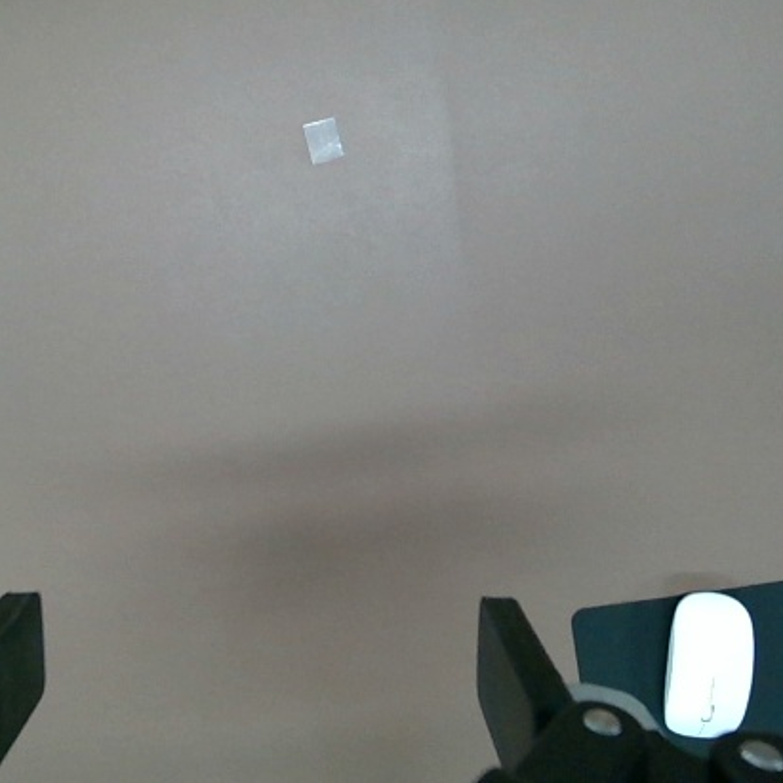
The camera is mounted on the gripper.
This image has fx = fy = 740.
[request] Next: overall length of the mouse at (711, 654). Reply in plain English.
[reply] I'd guess 107 millimetres.
[request] Planning a pinch grasp: is the mouse at (711, 654) narrower than the 40 millimetres finger gap?
[reply] No.
[request] camera to the mouse at (711, 654) distance pls
Reply in plain English.
[reply] 532 millimetres, roughly.
[request] Can you measure the mouse at (711, 654) to the small pale tape square at (322, 134)? Reply in plain English.
[reply] Estimated: 473 millimetres.
